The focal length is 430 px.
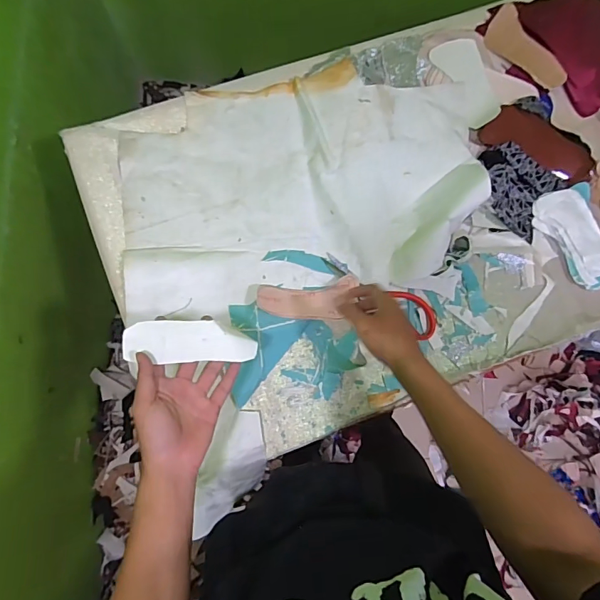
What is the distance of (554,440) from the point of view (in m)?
1.450

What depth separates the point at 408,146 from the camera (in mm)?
721

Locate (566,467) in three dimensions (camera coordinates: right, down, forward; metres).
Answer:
(0.924, 0.583, 1.432)

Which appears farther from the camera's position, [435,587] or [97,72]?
[97,72]

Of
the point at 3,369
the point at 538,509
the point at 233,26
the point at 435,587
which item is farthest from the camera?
the point at 233,26

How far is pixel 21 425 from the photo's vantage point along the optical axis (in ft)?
2.873

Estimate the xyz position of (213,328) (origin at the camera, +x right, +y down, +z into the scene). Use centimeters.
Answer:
(-10.1, 3.4, 50.2)

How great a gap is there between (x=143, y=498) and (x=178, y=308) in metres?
0.327

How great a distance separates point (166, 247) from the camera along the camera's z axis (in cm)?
69.3

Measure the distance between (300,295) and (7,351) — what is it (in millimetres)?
583

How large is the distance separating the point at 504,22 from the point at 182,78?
1.104 m

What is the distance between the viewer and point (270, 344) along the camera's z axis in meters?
0.674

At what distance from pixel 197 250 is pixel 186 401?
28.7 centimetres

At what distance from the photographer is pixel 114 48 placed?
4.137 feet

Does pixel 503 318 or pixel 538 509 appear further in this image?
pixel 503 318

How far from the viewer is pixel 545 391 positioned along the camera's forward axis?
4.784 ft

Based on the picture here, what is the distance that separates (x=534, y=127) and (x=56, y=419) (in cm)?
116.4

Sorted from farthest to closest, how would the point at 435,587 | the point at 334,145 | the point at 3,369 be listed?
1. the point at 3,369
2. the point at 334,145
3. the point at 435,587

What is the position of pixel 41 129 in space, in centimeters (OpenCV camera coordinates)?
(-54.3, -35.8, 94.0)

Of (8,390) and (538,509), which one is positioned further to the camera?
(8,390)

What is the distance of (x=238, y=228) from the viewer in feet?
2.333

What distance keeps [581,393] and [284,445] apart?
4.231ft

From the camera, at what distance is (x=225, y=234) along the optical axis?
708 millimetres
